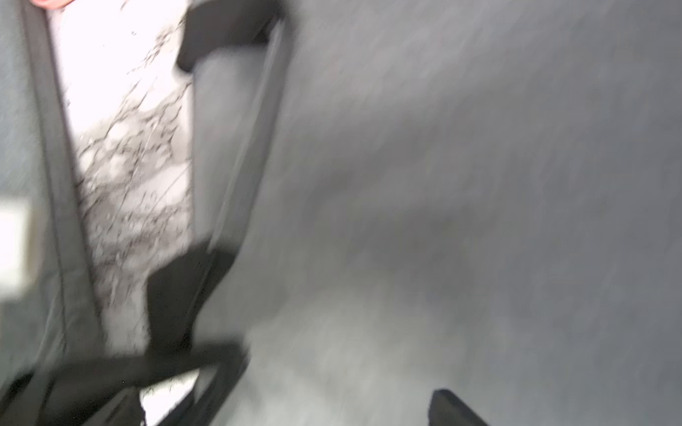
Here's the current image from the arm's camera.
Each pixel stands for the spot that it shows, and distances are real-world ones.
the spot at pixel <193, 201> to the spot at pixel <419, 138> straight line - 141 millimetres.
viewer distance to the spot at pixel <110, 49> - 249 millimetres.
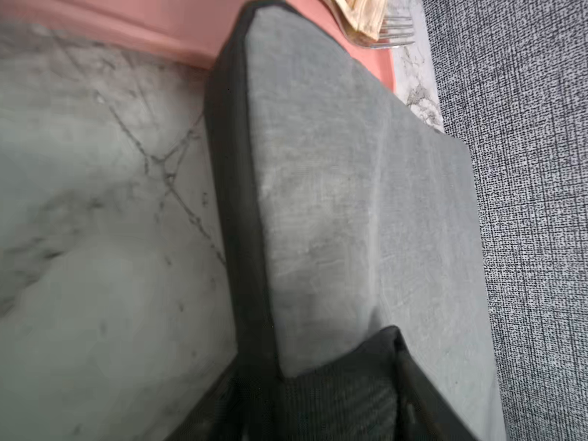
the spot at pixel <124, 415> to the spot at pixel <465, 300> straight line - 238 millimetres.
viewer distance to the spot at pixel <465, 300> - 204 millimetres.
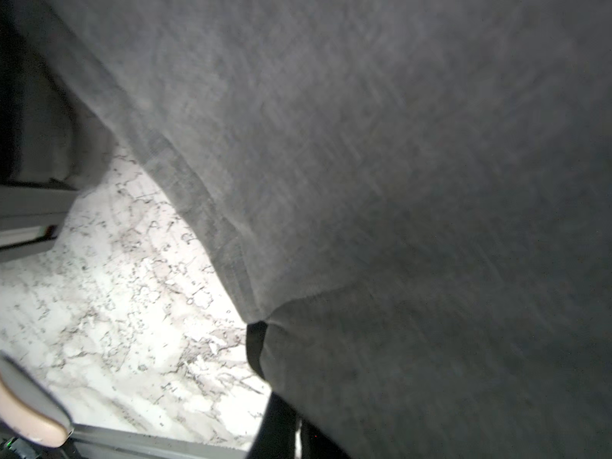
the spot at pixel <127, 195> to the spot at pixel <75, 162> straight line - 34 millimetres.
viewer distance to the spot at pixel <75, 162> - 134 millimetres.
